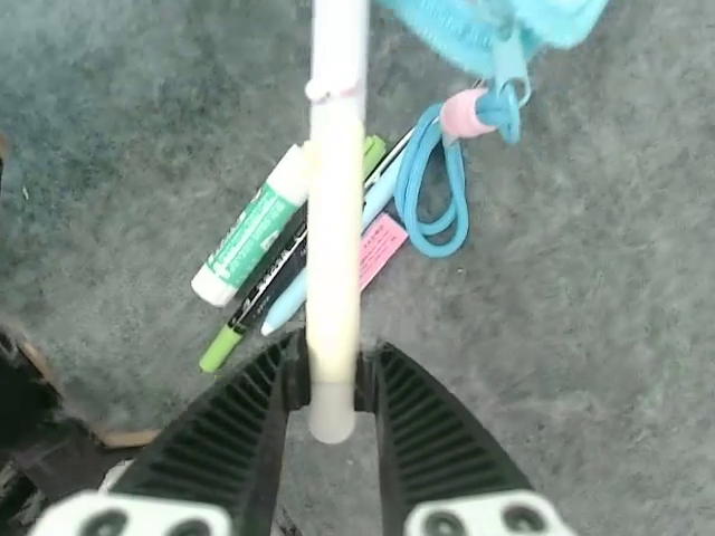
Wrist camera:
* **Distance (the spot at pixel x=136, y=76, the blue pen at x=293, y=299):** 12.6 cm
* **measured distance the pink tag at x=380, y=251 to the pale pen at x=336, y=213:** 12.7 cm
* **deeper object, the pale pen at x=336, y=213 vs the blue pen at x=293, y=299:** the blue pen
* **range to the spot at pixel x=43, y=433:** 25.1 cm
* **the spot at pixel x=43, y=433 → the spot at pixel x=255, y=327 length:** 11.6 cm
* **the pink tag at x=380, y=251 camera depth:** 25.1 cm
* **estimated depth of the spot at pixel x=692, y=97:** 25.8 cm
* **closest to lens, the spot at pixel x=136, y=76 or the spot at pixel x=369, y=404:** the spot at pixel x=369, y=404
